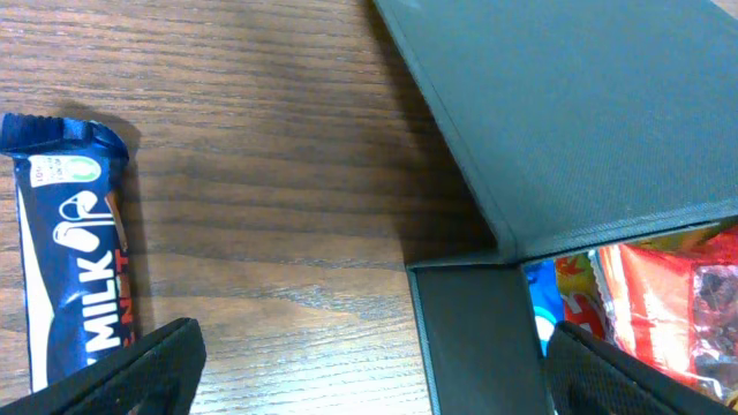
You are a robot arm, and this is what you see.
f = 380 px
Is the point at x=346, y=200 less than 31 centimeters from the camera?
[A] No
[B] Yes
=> B
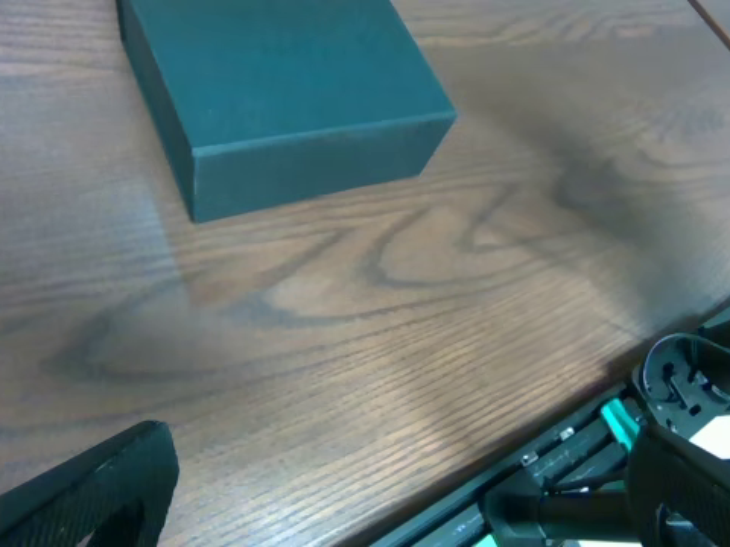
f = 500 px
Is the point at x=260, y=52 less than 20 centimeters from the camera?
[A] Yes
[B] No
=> B
